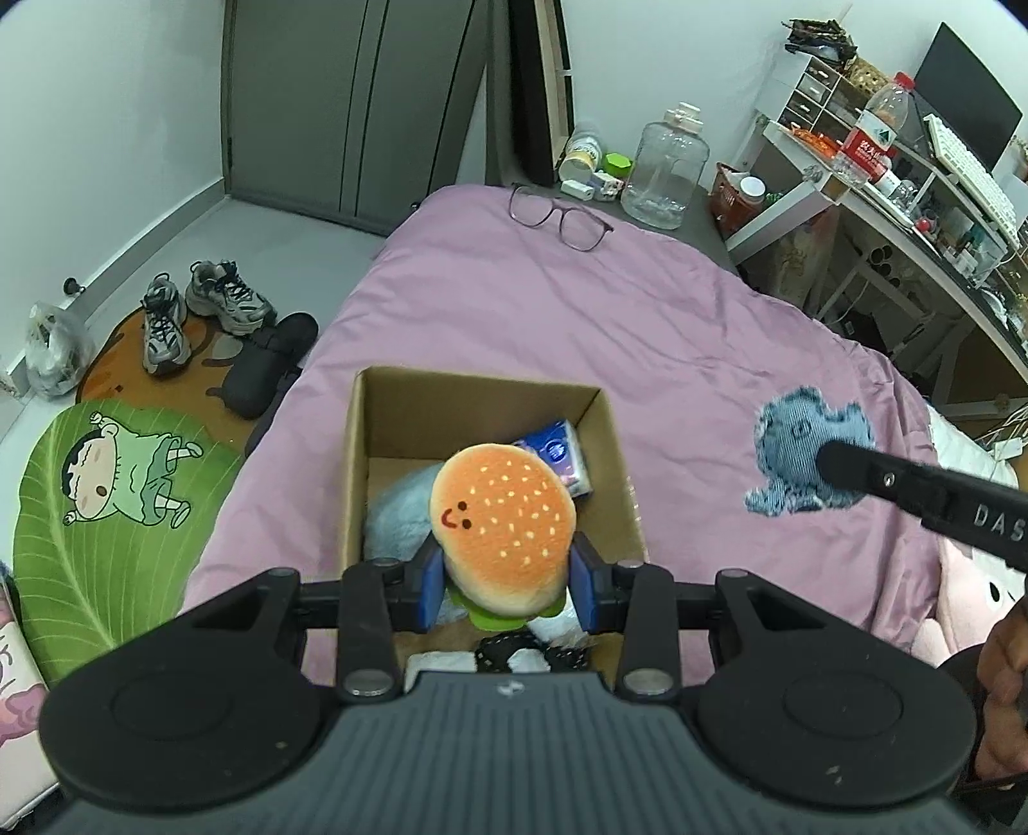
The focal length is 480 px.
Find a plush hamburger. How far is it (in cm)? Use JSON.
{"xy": [505, 524], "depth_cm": 13.5}
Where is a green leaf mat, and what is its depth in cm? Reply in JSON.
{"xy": [110, 501], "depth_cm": 64.4}
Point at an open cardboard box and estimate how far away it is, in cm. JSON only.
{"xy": [479, 399], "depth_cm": 30.0}
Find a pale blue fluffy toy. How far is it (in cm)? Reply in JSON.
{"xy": [396, 514], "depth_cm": 25.1}
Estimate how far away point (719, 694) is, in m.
0.054
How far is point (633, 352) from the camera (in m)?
0.481
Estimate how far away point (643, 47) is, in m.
0.772
